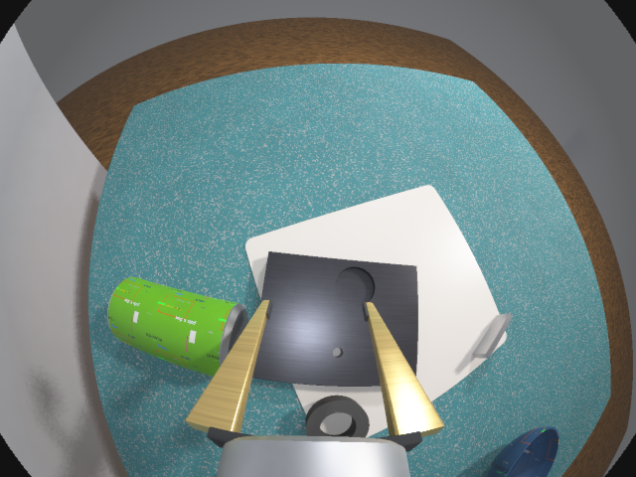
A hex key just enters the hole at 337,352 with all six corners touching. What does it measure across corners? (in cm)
0.9
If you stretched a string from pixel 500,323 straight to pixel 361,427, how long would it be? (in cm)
19.3
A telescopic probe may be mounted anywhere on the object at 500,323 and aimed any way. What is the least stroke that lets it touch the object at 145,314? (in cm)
24.5
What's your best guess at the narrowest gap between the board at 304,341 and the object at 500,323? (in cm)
8.3
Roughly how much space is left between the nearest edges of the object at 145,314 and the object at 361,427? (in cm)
7.2
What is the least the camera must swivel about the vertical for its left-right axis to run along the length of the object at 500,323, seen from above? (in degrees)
39
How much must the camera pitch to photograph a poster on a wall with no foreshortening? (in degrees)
66
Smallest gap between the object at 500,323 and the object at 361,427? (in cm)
14.0
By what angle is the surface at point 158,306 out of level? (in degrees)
24
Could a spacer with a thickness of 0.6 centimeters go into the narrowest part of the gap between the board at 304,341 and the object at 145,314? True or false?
True.
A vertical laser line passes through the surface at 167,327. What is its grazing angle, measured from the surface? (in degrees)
90
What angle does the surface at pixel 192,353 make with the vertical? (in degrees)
65
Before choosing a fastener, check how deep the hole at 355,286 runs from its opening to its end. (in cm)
0.6
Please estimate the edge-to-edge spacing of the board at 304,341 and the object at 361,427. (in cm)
1.2
